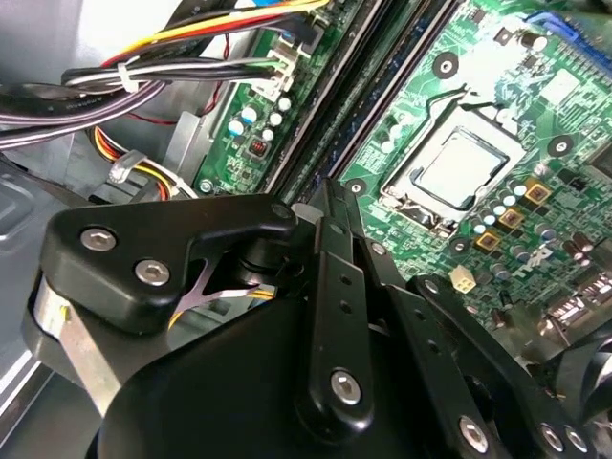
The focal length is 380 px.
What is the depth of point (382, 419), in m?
0.070
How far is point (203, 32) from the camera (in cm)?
12.7
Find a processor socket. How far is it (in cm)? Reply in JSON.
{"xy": [464, 152], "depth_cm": 19.2}
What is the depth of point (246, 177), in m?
0.214
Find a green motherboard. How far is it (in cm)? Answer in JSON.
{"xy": [479, 177], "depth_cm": 19.8}
